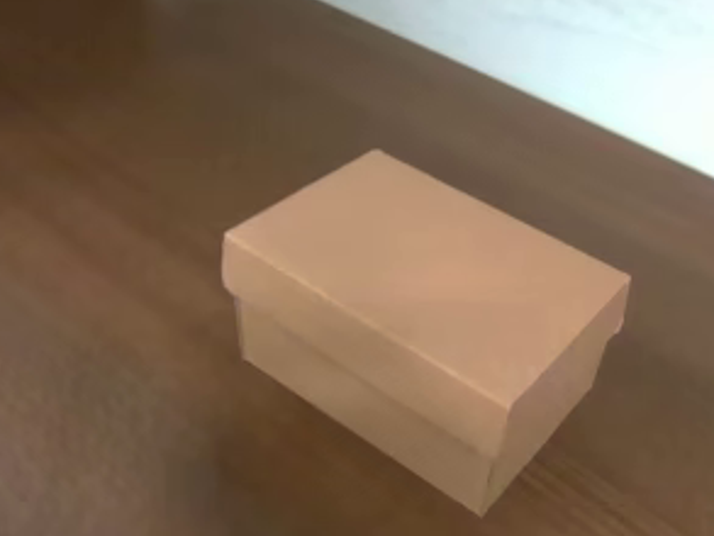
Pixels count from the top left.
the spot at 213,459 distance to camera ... 47.2 centimeters
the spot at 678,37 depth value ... 70.5 centimeters
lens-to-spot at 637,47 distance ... 73.7 centimeters
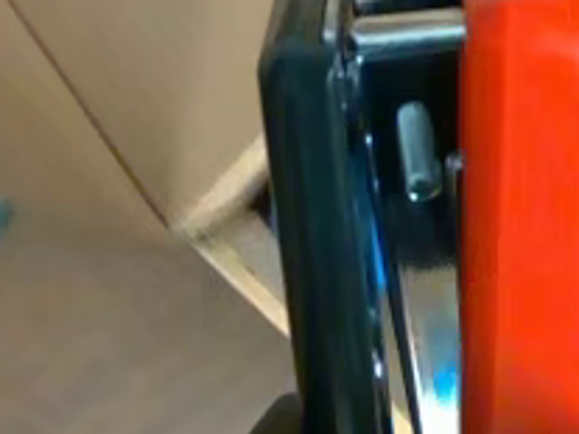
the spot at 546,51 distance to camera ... 6.8 centimeters
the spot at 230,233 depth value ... 17.5 centimeters
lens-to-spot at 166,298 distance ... 28.5 centimeters
